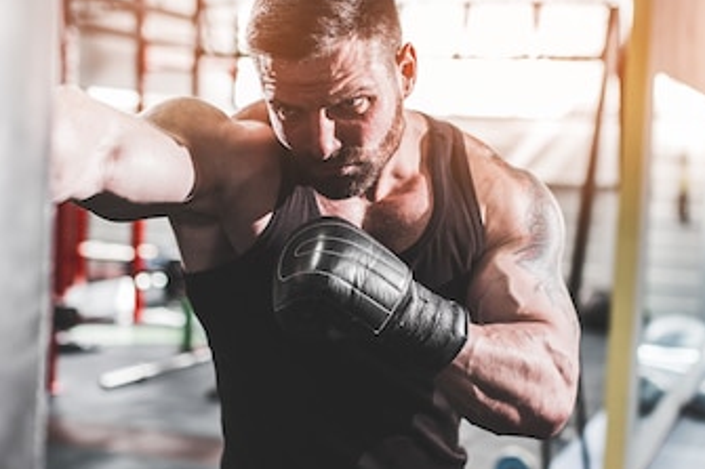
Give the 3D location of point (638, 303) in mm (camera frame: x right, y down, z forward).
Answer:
(1214, 295, 5013)

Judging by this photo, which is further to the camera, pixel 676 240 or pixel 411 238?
pixel 676 240

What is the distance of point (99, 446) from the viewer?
564cm

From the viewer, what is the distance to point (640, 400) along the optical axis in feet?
19.9

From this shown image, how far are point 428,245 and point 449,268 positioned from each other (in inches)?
2.0

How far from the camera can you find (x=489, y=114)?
1108 cm

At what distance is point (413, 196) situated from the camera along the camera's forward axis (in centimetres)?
191

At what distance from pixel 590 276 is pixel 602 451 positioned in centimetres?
559

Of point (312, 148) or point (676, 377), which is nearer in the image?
point (312, 148)

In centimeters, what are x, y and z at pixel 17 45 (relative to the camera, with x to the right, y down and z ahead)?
(-14, -8, 49)

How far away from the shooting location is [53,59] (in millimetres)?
546

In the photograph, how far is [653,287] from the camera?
32.0 feet

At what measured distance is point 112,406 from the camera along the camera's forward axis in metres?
6.53

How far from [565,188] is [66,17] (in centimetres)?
588

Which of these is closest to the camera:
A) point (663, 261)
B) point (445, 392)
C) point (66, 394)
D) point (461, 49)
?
point (445, 392)

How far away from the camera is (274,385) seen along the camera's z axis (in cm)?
178

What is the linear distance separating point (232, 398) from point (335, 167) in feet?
1.32

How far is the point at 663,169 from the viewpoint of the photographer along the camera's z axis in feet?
31.3

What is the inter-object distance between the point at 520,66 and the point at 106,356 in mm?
5064

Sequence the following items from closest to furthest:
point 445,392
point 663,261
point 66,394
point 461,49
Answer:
point 445,392
point 461,49
point 66,394
point 663,261

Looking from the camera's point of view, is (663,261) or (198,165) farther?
(663,261)

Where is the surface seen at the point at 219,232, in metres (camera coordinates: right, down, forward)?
(-0.20, 0.00, 1.79)

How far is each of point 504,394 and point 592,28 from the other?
940 cm
